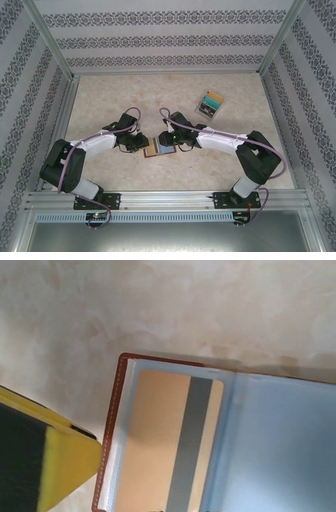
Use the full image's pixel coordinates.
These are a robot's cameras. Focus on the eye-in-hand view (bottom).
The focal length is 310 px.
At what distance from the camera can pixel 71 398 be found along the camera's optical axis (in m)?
0.22

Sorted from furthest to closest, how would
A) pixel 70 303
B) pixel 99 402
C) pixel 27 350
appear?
pixel 27 350 → pixel 70 303 → pixel 99 402

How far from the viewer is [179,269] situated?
0.18 metres

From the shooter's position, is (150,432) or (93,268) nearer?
(150,432)

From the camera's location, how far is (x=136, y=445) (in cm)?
17.2

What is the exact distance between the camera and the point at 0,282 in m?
0.28

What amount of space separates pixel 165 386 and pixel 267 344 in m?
0.06

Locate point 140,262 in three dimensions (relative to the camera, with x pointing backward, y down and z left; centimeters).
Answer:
(-19.8, -7.7, 1.7)

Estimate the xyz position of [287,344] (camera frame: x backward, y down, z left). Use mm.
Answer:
(-144, -20, -57)

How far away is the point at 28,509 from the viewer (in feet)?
0.38

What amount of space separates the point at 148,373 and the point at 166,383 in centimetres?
1.6

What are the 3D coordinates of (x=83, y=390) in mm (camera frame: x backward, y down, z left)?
(-213, 3, 58)

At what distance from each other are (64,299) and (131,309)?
2.54 inches

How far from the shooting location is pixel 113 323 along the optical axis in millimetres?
205

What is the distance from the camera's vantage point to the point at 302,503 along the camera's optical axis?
0.403 feet

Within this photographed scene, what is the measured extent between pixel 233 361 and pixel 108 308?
0.317 ft

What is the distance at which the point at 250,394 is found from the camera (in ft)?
0.46

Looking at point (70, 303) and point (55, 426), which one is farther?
point (70, 303)

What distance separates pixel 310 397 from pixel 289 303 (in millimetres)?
48

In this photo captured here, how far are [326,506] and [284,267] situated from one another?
0.364ft

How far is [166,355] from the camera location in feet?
0.59

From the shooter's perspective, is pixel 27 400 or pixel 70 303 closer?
pixel 27 400

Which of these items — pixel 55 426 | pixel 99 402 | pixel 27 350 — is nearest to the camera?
pixel 55 426
